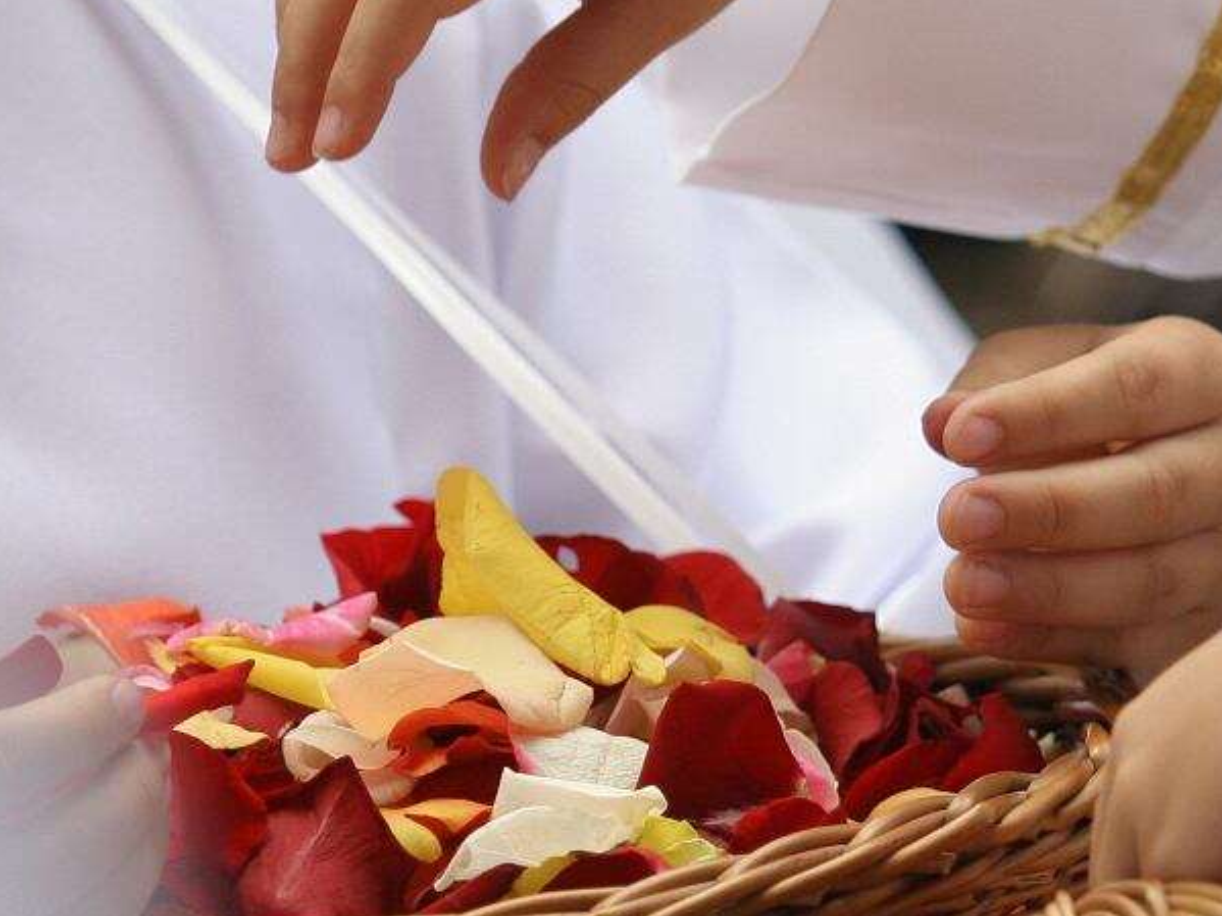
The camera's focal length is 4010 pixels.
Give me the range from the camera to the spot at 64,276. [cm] 117.9
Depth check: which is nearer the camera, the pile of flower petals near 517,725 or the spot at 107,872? spot at 107,872
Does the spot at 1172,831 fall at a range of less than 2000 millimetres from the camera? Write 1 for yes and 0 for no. 1
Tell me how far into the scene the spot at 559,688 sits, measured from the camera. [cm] 98.3
